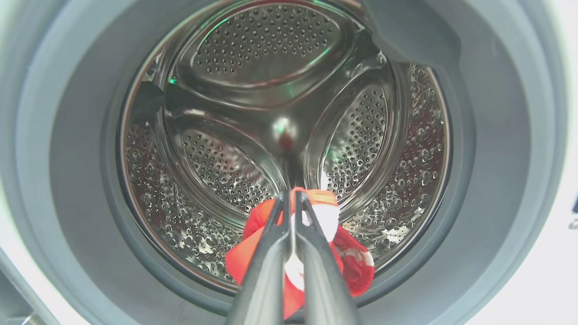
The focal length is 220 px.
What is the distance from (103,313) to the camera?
132 mm

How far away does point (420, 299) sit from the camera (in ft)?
0.564

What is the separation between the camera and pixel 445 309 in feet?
0.493

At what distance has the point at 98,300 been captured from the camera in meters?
0.131

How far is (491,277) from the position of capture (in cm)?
13.1

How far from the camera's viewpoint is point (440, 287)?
163 mm

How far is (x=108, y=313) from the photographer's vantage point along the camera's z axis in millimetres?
134

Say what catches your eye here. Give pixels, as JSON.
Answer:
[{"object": "steel drum", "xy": [266, 90]}, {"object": "grey gasket", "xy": [76, 136]}, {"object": "red cloth", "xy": [352, 266]}]

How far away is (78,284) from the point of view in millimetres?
123
